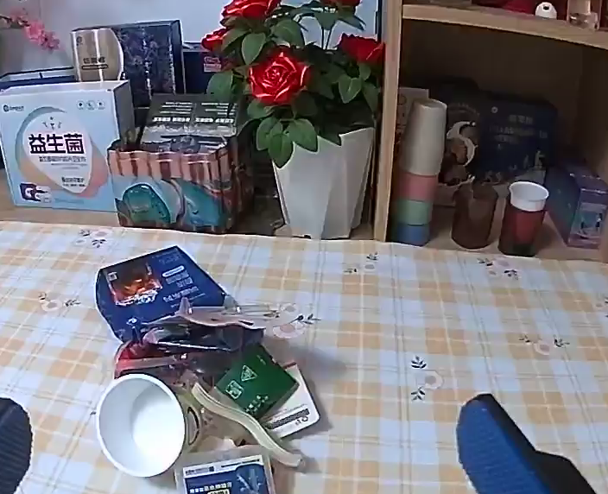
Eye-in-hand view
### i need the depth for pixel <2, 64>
approximately 111.9 cm

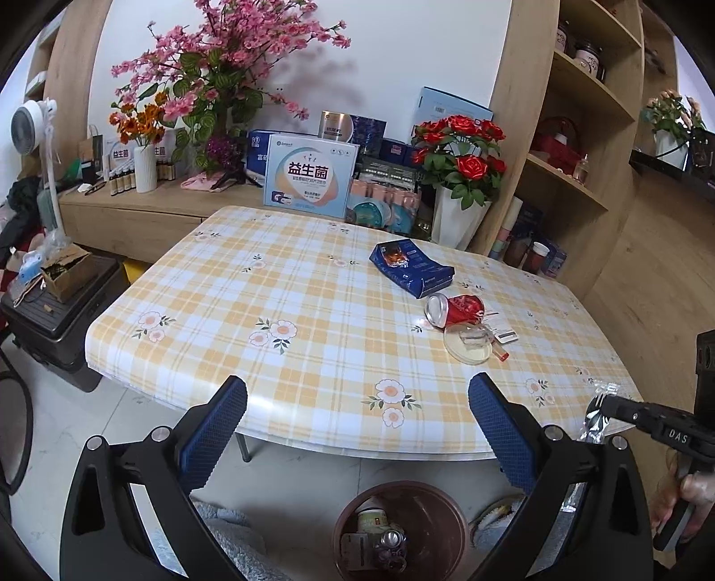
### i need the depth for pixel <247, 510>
approximately 50.6 cm

